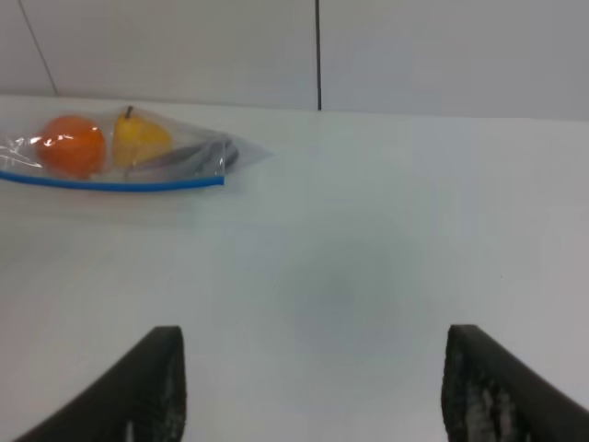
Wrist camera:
1. What depth would a depth sensor at the camera report for the bag seen at column 120, row 157?
I'd say 0.656 m.
2. What depth would a depth sensor at the camera report for the spot at pixel column 355, row 299?
I'd say 0.548 m.
3. What depth would a depth sensor at the camera report for the spot at pixel column 568, row 335?
I'd say 0.514 m.
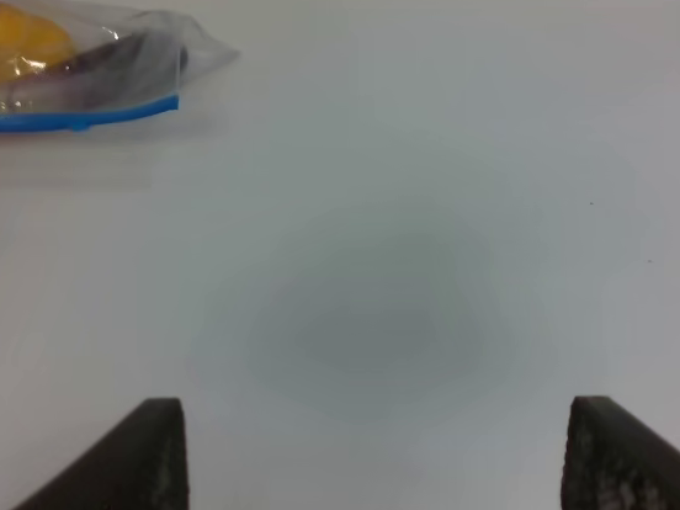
4. What depth would a depth sensor at the camera report for the bag seen at column 72, row 67?
I'd say 0.559 m.
5. What depth would a depth sensor at the camera report for the spot at pixel column 11, row 306?
I'd say 0.456 m.
6. What depth would a depth sensor at the camera report for the spot at pixel column 254, row 479?
I'd say 0.379 m.
